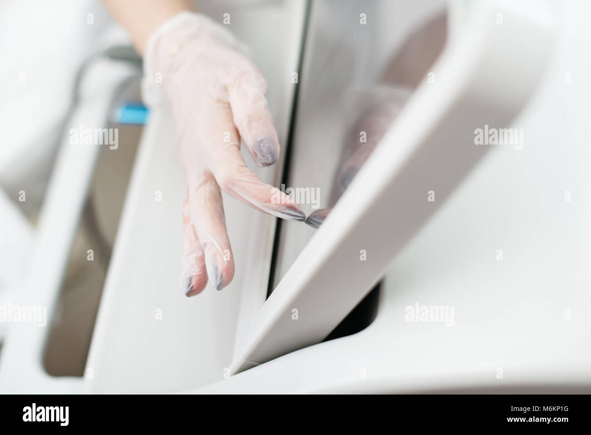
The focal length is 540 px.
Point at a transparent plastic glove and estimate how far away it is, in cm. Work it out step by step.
Location: (213, 135)
Opposite edges: (197, 15), (232, 277)
Apparent span = √((232 - 197)² + (277 - 15)²) = 264 px
True span ≈ 19.0 cm
Depth = focal length · true span / apparent span = 540 · 19.0 / 264 = 38.9 cm
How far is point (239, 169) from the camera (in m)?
0.344
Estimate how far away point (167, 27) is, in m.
0.488
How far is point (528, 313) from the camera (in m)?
0.304
